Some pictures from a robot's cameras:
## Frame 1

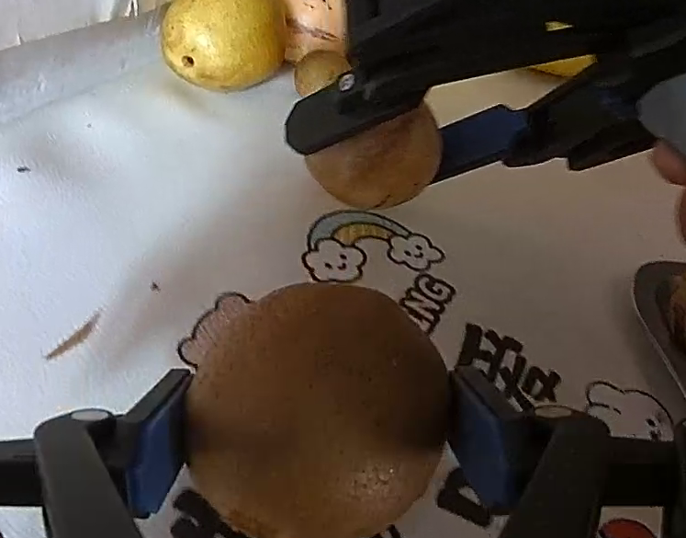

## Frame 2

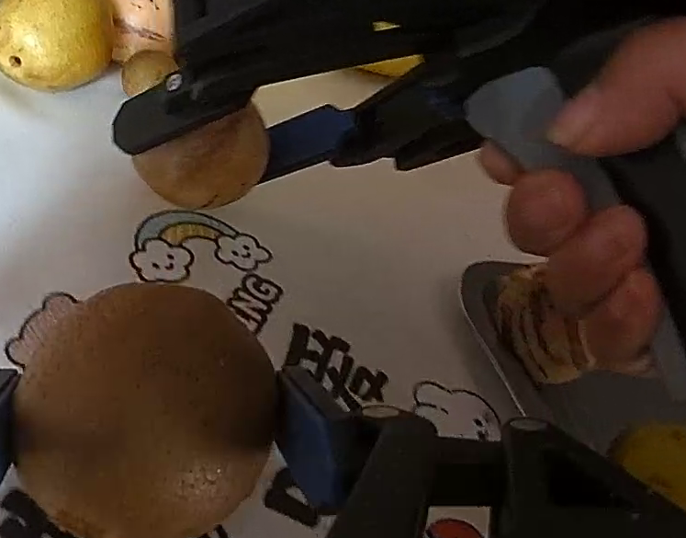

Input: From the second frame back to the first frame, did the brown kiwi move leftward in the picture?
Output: no
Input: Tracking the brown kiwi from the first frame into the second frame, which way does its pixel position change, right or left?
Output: left
